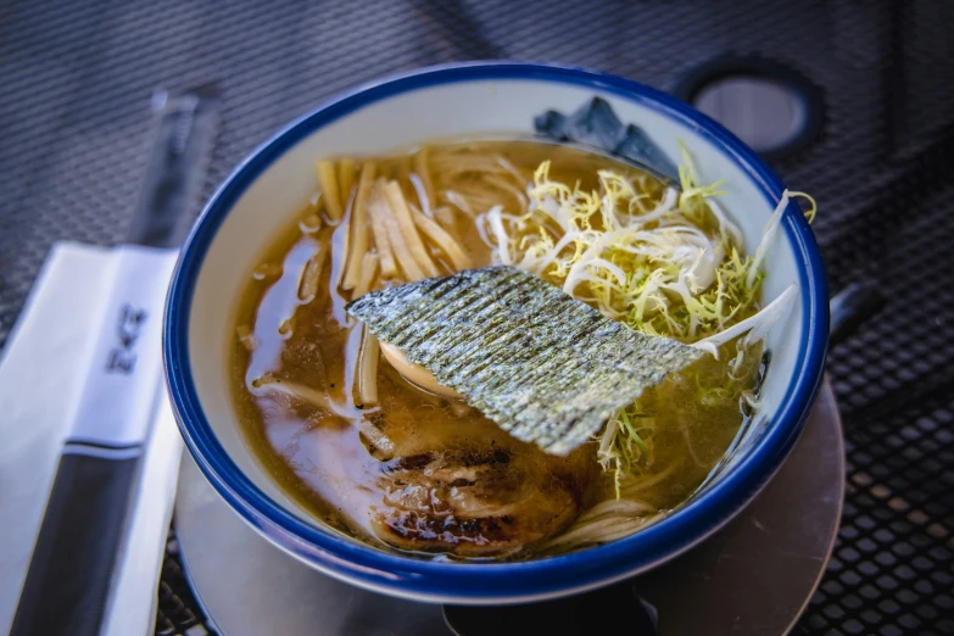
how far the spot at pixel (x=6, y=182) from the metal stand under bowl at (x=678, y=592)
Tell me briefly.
Straight line: 14.2 in.
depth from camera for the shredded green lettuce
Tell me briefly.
16.0 in from the camera.
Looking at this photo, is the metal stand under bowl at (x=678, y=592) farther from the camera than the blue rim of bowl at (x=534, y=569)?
yes
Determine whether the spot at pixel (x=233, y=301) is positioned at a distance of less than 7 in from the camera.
no
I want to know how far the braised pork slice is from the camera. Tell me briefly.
14.4 in or so.
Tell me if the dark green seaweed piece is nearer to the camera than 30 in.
yes
